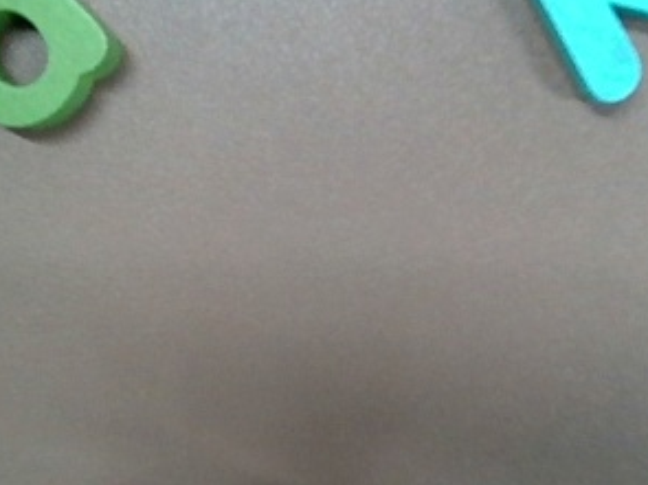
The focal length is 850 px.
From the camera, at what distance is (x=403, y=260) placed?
0.14m

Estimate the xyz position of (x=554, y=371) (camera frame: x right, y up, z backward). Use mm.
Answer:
(40, -23, -145)

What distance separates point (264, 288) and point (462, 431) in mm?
43

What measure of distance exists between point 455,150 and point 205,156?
0.137 feet

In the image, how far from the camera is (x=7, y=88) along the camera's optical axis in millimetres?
138

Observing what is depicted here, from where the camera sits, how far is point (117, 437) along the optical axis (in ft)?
0.49

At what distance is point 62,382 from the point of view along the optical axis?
150mm

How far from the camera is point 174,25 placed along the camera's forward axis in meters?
0.14

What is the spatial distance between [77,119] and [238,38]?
30 millimetres

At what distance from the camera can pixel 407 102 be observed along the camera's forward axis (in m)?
0.14

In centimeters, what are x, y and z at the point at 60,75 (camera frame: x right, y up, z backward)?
(-4.1, 2.6, -13.6)

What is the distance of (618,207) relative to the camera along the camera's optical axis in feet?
0.47

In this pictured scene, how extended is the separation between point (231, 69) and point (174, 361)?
0.05 meters

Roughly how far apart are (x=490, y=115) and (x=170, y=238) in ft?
0.19

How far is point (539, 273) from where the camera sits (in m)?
0.14

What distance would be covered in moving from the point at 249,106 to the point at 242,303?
0.03 meters

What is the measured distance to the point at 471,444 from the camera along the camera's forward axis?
14.7cm

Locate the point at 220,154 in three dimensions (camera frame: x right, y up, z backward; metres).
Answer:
(-0.017, 0.014, -0.144)
